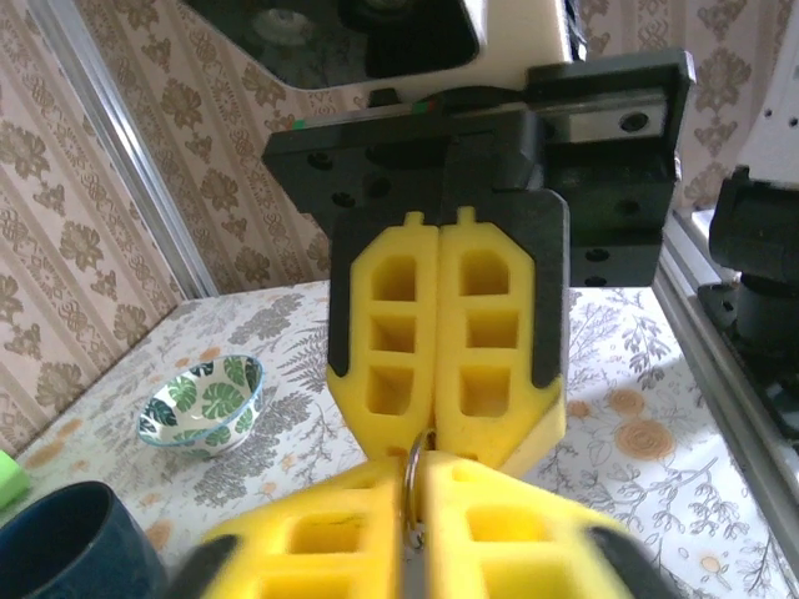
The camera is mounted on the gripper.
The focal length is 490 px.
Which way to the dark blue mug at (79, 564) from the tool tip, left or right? From what I can see, left.
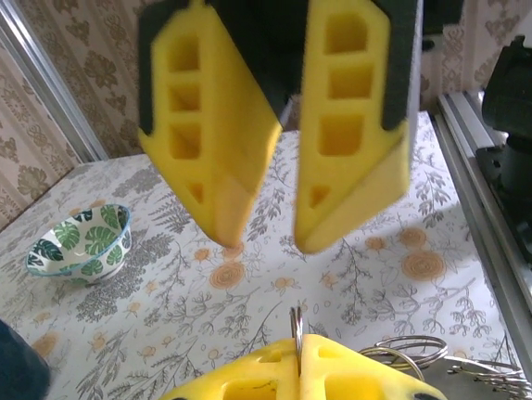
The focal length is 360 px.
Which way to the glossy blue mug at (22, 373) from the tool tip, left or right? From what I can see, left.
